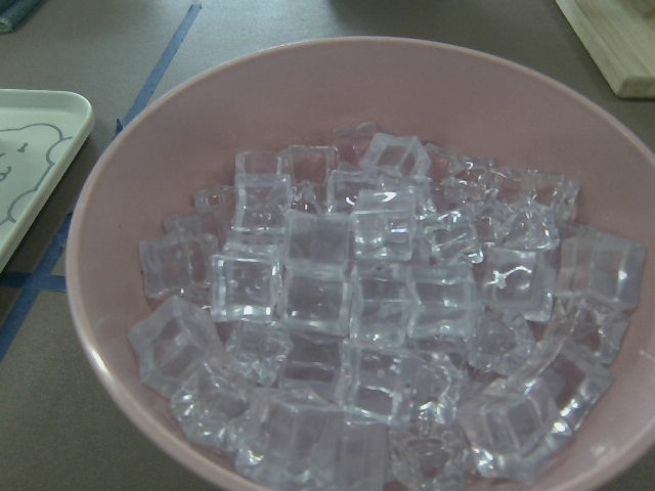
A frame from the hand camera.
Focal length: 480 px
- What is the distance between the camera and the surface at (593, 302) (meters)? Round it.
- 0.17 meters
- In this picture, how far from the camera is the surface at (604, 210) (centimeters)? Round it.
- 19 centimeters
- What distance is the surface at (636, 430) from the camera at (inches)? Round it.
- 5 inches
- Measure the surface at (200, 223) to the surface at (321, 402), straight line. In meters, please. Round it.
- 0.09 meters
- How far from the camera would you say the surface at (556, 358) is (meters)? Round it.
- 0.16 meters
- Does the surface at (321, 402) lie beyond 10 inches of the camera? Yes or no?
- no
